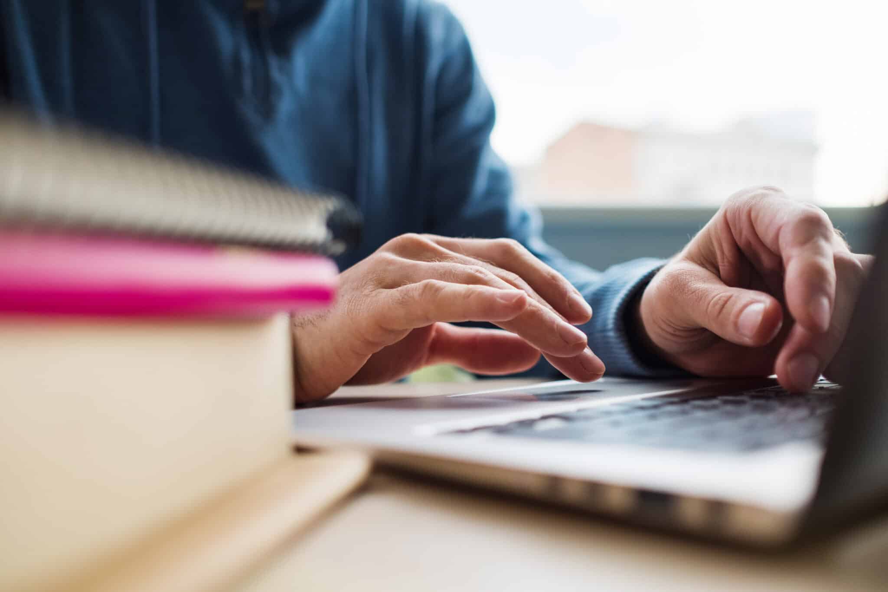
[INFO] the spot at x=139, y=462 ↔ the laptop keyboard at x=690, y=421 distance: 10 inches
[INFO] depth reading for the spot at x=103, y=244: 11 inches
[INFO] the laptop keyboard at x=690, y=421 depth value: 16 inches
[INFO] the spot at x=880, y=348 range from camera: 11 inches
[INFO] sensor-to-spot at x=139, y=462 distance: 11 inches
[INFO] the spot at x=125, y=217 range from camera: 11 inches
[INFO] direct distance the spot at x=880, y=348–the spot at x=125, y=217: 11 inches
